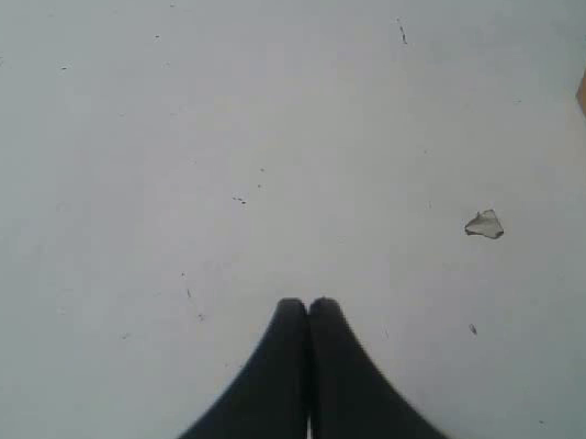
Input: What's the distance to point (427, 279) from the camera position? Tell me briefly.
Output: The depth is 28.3 centimetres.
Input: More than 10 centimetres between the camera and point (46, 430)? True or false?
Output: True.
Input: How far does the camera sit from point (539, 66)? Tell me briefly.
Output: I'd estimate 41.8 centimetres.
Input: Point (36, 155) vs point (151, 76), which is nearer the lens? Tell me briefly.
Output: Point (36, 155), I think.
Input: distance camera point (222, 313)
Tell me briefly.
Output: About 27.2 centimetres from the camera.
